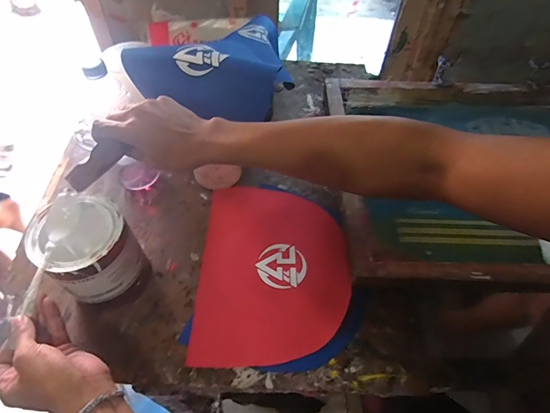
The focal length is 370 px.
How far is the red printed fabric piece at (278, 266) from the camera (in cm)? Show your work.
Opposite edges: (254, 186), (254, 367)
True size ≈ 28.0 cm
Apparent size = 367 − 186 = 181 px
Distance = focal length × true size ÷ apparent size = 370 × 28.0 ÷ 181 = 57.2 cm
